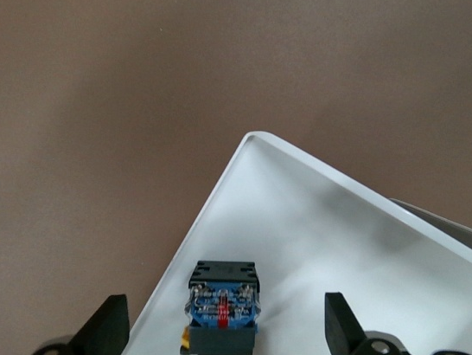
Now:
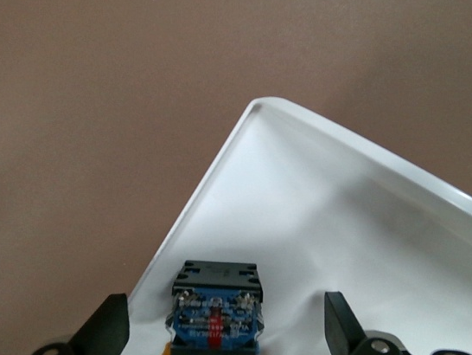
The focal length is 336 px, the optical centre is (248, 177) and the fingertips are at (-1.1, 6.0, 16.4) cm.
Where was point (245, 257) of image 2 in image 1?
[246, 256]
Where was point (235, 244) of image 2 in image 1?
[237, 245]
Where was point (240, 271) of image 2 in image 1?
[241, 268]
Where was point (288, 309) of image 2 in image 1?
[281, 295]
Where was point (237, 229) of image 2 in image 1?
[238, 233]
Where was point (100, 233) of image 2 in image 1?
[121, 236]
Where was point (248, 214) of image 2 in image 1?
[246, 221]
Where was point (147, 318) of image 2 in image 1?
[170, 305]
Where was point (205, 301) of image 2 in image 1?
[215, 292]
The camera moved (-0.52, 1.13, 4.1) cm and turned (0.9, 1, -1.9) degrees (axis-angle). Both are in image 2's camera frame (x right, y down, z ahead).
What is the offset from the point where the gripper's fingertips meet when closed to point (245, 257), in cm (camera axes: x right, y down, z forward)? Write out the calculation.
Same point in image 1: (246, 256)
Lens distortion: small
With the camera's turn undone = (246, 256) rotated by (-0.9, -1, 1.9) degrees = (237, 261)
Disparity in x = 237 - 245 = -8 px, too small to triangulate
Depth ~ 15.5 cm
Right of the camera = (x - centre x) * depth / focal length = (245 - 248) * 15.5 / 336 = -0.1 cm
Down from the camera = (y - centre y) * depth / focal length = (257 - 177) * 15.5 / 336 = 3.7 cm
Offset = (right, down, depth) - fingertips = (-0.1, 3.7, 15.5) - (-1.1, 6.0, 16.4) = (1.0, -2.3, -0.9) cm
Would closing now pinch that exact spot? no
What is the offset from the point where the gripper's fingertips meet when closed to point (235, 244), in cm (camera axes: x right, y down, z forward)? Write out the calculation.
Same point in image 1: (237, 245)
Lens distortion: small
With the camera's turn undone = (237, 245) rotated by (-0.9, -1, 1.9) degrees = (229, 250)
Disparity in x = 229 - 235 = -6 px, too small to triangulate
Depth ~ 15.4 cm
Right of the camera = (x - centre x) * depth / focal length = (235 - 248) * 15.4 / 336 = -0.6 cm
Down from the camera = (y - centre y) * depth / focal length = (244 - 177) * 15.4 / 336 = 3.1 cm
Offset = (right, down, depth) - fingertips = (-0.6, 3.1, 15.4) - (-1.1, 6.0, 16.4) = (0.5, -2.9, -1.0) cm
Would closing now pinch that exact spot? no
